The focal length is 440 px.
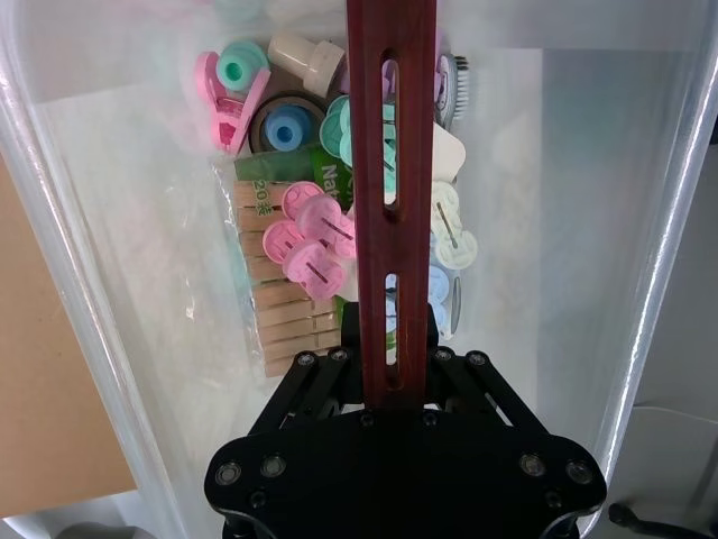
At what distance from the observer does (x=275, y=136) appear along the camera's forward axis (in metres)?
0.24

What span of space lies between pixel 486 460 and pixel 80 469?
442mm

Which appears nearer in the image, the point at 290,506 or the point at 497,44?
the point at 290,506

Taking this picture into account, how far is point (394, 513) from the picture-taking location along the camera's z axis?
0.10 m

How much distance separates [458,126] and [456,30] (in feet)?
0.17

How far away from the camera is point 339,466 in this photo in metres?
0.11

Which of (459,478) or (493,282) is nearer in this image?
(459,478)

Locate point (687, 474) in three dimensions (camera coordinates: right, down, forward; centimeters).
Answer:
(100.2, 62.1, 132.4)

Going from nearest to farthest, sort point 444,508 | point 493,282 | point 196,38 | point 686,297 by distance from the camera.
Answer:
point 444,508
point 196,38
point 493,282
point 686,297

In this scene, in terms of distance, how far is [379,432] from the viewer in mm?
119

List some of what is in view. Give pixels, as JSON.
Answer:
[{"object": "slotted handle", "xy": [389, 147]}]

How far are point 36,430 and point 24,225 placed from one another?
0.648 feet

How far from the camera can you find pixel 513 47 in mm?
236

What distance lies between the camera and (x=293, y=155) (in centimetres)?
24.2

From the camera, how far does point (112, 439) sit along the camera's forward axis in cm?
39.8

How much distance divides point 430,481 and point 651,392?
131.6 centimetres

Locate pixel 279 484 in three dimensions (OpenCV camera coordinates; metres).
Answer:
(-0.019, 0.052, 0.106)

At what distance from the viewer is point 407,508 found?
100 mm
